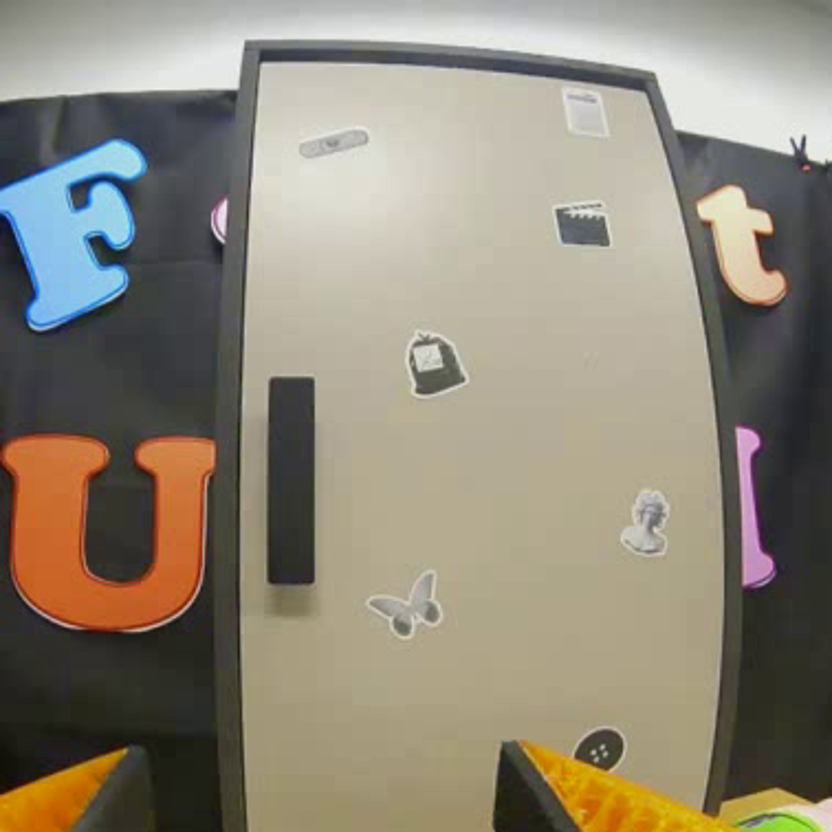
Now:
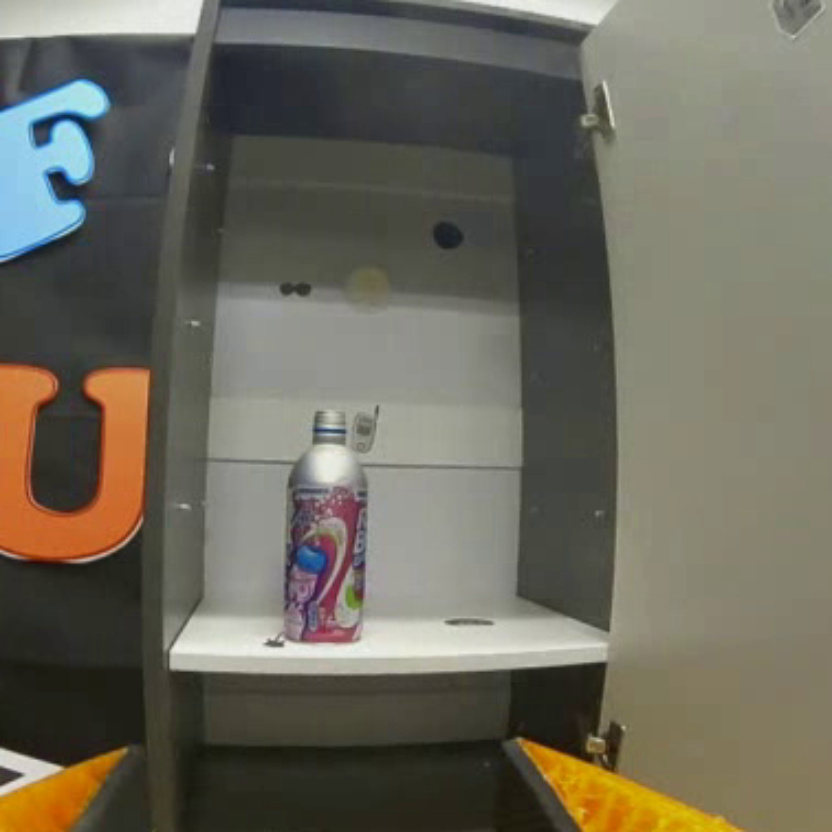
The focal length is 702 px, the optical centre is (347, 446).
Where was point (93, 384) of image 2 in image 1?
[145, 454]
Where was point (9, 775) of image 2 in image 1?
out of view
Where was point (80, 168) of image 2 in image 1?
[120, 232]
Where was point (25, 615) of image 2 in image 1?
[84, 682]
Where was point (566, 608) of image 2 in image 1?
hidden
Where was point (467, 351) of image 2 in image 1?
hidden
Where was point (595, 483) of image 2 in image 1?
hidden
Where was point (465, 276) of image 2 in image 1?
hidden
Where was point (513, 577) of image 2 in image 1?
hidden
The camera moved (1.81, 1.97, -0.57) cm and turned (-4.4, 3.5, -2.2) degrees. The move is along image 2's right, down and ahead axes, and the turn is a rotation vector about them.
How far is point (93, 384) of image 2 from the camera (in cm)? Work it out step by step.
Match in image 1: (145, 454)
Lens distortion: too large to triangulate
Depth ~ 89.3 cm
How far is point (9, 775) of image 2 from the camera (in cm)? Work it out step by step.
Match in image 1: out of view, so can't triangulate
Depth ~ 58.9 cm
